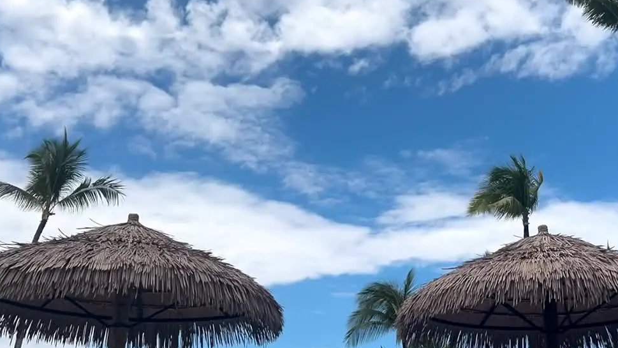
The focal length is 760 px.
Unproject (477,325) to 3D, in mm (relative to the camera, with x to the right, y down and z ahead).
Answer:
(2514, 2266, 11187)

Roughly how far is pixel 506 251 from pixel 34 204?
53.1 feet

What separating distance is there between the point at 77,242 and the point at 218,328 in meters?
2.74

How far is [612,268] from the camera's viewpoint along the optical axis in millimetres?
8690

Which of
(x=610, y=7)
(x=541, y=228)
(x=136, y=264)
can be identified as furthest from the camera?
(x=610, y=7)

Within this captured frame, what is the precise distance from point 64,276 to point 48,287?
0.21m

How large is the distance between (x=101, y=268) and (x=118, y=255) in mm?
281

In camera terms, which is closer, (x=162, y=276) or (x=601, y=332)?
(x=162, y=276)

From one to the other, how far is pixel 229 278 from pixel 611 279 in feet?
14.5

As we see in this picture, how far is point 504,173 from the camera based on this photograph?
72.4ft

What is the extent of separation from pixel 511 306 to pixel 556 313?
650 mm

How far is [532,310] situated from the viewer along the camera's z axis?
35.7 ft

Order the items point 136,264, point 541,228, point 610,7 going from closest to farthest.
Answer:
point 136,264 < point 541,228 < point 610,7

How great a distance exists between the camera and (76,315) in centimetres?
1055

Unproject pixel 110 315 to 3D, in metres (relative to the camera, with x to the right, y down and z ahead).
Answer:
(-2.78, 1.99, 10.65)

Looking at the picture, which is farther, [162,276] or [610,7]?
[610,7]

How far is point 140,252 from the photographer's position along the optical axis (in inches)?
341

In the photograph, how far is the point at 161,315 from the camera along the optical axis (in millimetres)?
10858

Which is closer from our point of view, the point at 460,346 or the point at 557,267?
the point at 557,267

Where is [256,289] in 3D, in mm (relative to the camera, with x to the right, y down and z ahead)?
(-663, 1448, 9484)

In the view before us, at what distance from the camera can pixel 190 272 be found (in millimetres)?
8629

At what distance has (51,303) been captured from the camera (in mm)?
10349

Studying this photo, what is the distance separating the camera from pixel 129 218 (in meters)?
9.77
